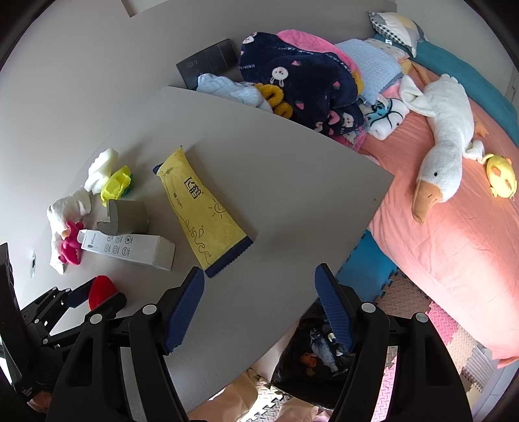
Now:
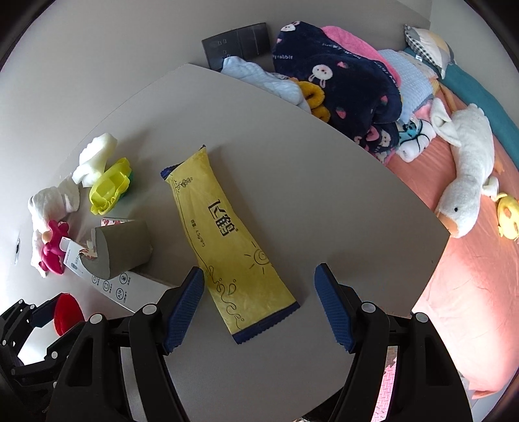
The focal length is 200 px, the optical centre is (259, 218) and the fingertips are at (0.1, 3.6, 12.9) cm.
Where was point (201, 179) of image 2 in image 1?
[179, 166]
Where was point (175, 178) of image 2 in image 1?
[162, 170]
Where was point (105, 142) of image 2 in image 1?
[109, 155]
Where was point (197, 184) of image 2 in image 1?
[176, 170]
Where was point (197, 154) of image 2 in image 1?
[176, 152]
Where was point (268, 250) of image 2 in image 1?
[226, 205]
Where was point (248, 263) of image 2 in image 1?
[210, 213]
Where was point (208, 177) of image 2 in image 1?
[183, 164]
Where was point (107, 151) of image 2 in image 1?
[111, 161]
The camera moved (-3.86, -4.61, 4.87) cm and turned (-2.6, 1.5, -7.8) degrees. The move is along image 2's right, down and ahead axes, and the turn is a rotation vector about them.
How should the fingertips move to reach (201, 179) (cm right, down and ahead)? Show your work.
Match in image 1: (179, 166)
Lens distortion: too large to triangulate
Estimated depth: about 14.2 cm
Right of the camera: about -4.3 cm
Down from the camera: about -2.9 cm
From the fingertips = (right, down, depth) - fingertips = (-4.3, -2.9, 14.2) - (0.1, 3.6, 12.9) = (-4.4, -6.5, 1.3) cm
Would closing now pinch that exact spot? no
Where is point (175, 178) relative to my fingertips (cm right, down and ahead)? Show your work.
Match in image 1: (162, 170)
Lens distortion: too large to triangulate
Estimated depth: about 14.8 cm
Right of the camera: about -6.8 cm
Down from the camera: about -3.2 cm
From the fingertips = (right, down, depth) - fingertips = (-6.8, -3.2, 14.8) - (0.1, 3.6, 12.9) = (-6.9, -6.8, 1.9) cm
Would closing now pinch that exact spot? no
